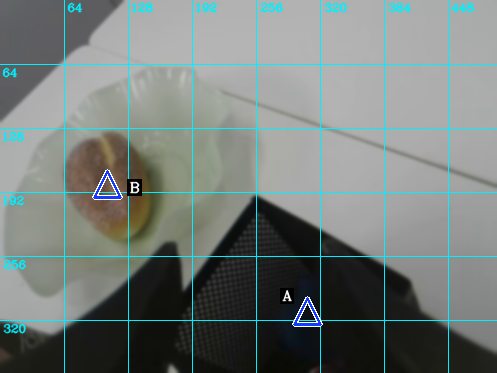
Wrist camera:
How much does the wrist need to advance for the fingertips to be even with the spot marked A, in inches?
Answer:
About 2.2 inches.
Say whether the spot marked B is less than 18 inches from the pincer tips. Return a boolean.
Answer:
True
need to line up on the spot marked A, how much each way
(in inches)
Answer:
Right by 1.3 inches, down by 3.2 inches.
